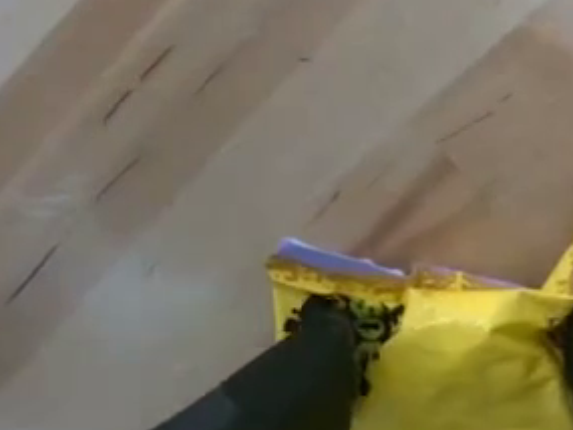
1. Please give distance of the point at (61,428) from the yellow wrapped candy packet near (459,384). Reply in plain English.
Just about 8.6 cm.
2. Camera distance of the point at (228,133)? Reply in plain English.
Around 11.3 cm.
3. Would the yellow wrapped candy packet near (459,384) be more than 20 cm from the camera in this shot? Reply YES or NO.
NO
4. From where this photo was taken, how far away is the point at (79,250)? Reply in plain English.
I'd say 12.5 cm.
